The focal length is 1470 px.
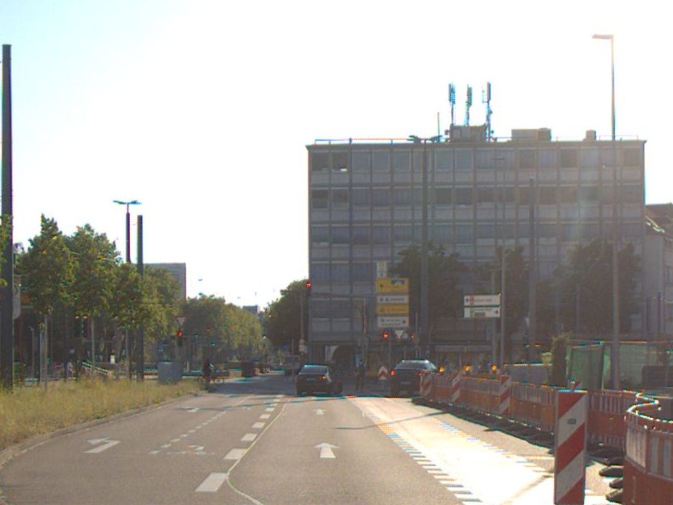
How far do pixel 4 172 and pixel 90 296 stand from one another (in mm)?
13353

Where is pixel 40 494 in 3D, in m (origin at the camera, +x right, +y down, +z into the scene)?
(-3.42, 2.65, 16.80)

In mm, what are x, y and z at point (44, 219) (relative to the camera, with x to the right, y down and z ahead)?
(-9011, -960, 45448)

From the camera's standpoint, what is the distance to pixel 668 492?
10505 mm

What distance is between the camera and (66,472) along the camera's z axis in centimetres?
1985

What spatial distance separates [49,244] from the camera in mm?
45333

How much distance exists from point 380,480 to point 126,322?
46.0 meters

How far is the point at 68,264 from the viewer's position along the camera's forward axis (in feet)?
149

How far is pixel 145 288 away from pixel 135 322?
1.55m

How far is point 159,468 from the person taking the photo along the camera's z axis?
21165 mm

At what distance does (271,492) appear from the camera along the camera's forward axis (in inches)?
688

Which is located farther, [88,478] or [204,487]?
[88,478]

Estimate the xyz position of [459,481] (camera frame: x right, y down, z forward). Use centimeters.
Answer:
(166, 295, 1973)

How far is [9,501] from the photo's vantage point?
1582 centimetres

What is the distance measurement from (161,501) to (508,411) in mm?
24139

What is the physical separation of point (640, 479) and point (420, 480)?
8.21 metres

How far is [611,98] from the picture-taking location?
40.9m

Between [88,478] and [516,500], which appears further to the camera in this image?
[88,478]

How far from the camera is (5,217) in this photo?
41.3 metres

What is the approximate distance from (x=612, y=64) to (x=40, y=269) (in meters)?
18.0
